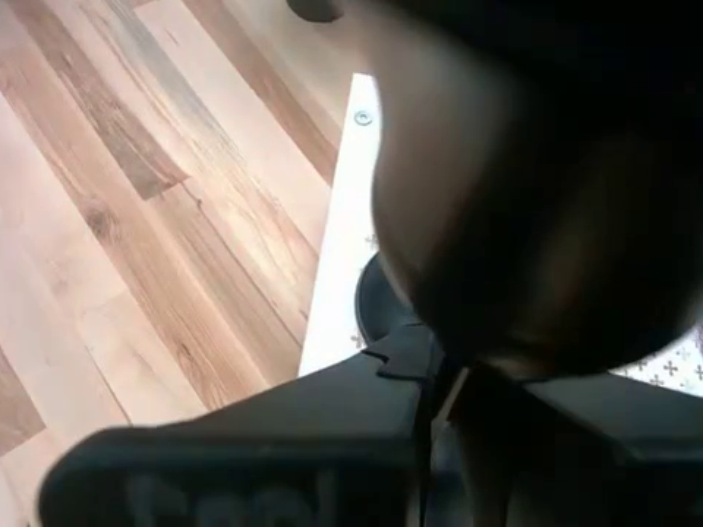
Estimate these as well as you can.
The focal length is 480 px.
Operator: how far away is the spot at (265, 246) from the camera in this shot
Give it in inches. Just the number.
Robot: 15.3
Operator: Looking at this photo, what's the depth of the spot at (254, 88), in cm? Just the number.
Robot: 44.3
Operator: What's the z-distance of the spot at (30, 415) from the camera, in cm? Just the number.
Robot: 33.6
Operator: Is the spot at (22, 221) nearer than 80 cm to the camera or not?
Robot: yes
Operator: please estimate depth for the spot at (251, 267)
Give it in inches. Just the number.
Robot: 15.1
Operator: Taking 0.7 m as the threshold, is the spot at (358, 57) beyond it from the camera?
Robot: no
